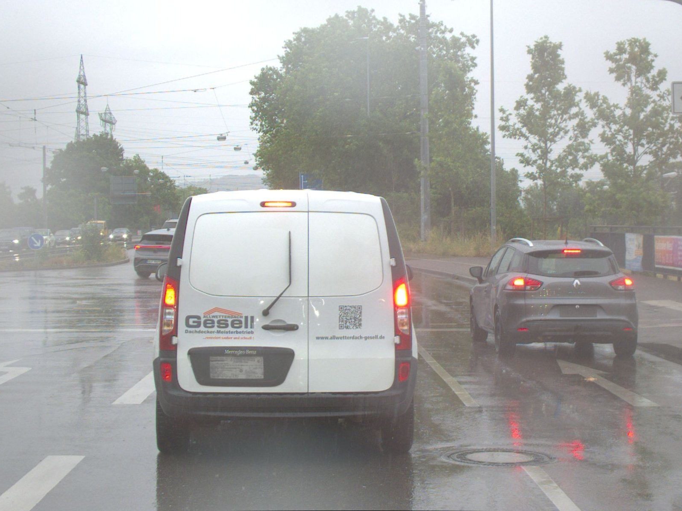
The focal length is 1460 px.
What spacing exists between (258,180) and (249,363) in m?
1.16

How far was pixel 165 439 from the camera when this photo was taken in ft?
31.2

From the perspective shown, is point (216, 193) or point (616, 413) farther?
point (616, 413)

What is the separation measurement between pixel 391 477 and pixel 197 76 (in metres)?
2.82

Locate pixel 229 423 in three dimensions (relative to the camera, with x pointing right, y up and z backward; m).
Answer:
(-0.71, -1.07, -9.36)

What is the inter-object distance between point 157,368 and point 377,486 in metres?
1.59

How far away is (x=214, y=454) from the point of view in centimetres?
932

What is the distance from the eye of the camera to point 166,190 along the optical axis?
9379mm

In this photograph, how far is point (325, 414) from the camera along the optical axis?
30.5 ft

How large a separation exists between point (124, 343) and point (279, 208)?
1.31 metres

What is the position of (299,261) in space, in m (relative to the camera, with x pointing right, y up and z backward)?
(-0.26, -0.04, -9.39)

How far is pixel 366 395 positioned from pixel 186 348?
119cm

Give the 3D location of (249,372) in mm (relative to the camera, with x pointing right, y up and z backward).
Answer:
(-586, -747, -9359)

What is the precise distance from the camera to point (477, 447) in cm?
1013

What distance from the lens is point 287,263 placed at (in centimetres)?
938

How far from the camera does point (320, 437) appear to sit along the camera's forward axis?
372 inches

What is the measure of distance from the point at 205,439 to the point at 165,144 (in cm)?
190

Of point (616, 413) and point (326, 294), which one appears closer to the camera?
point (326, 294)

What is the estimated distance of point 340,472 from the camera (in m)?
9.43

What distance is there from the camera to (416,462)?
9295 millimetres

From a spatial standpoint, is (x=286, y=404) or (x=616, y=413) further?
(x=616, y=413)
